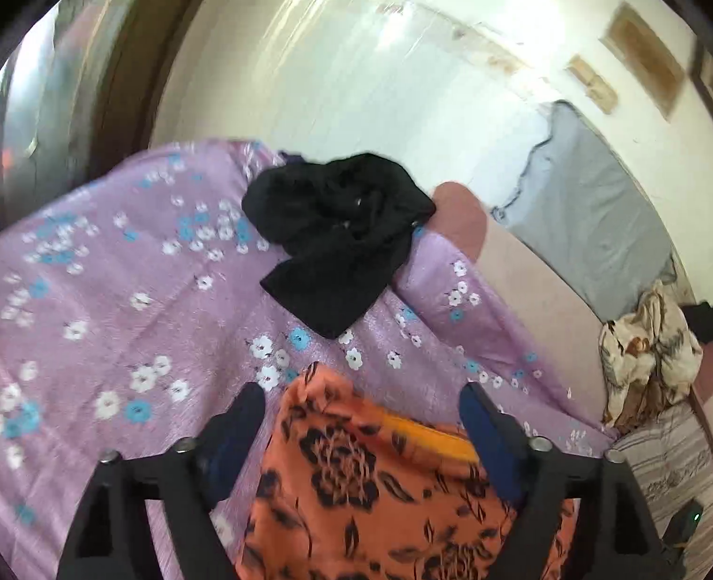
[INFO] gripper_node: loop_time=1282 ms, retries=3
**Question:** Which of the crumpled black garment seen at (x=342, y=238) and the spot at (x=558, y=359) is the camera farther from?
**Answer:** the spot at (x=558, y=359)

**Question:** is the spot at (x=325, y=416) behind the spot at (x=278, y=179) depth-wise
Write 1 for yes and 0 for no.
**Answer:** 0

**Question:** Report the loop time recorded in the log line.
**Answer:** The recorded loop time is 1282 ms.

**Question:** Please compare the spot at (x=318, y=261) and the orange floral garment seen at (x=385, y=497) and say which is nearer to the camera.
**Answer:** the orange floral garment seen at (x=385, y=497)

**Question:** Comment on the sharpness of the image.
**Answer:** The image is somewhat soft, with a slight blur in the background.

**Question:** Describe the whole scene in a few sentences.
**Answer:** A two-fingered dark gripper reaches over an orange cloth with a dark floral pattern. Behind it, a crumpled black cloth lies on a purple fabric printed with white and blue flowers. More fabrics are heaped on the right, and a pale wall rises in the background.

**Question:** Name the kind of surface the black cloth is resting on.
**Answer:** A purple flowered fabric

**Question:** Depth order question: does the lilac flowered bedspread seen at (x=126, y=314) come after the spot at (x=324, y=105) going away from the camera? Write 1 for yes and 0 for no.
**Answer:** 0

